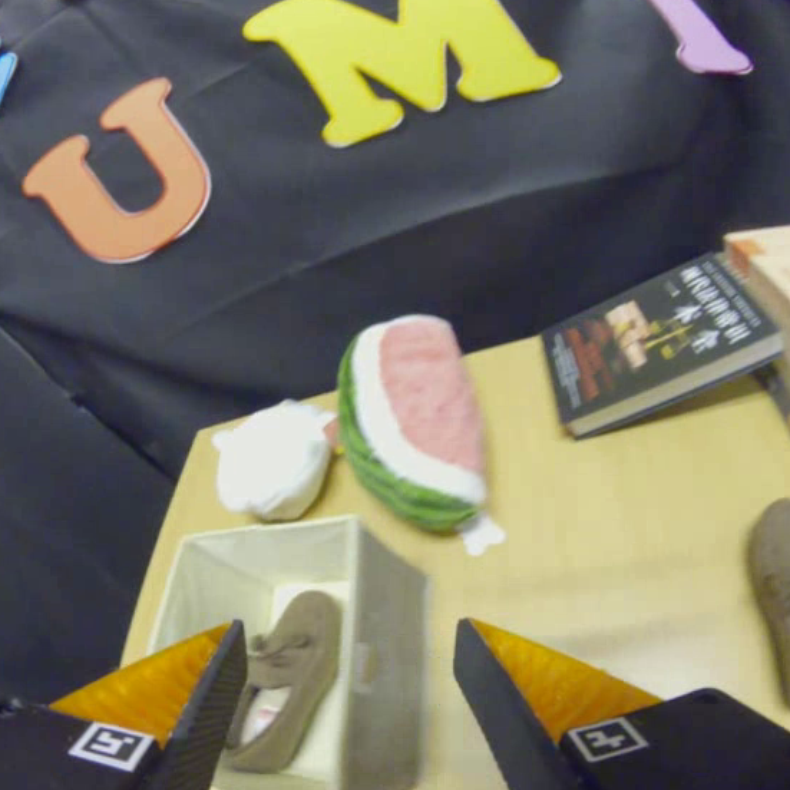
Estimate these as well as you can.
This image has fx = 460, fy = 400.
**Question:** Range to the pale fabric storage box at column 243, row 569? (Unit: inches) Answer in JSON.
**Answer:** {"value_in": 17.9}

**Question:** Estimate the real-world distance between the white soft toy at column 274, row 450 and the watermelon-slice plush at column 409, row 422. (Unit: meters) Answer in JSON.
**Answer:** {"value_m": 0.174}

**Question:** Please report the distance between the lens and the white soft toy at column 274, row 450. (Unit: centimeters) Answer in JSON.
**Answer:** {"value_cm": 52.4}

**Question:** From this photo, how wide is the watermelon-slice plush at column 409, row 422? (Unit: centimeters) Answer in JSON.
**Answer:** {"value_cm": 14.6}

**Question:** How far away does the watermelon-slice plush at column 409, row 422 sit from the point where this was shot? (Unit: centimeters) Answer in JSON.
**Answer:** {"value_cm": 43.5}

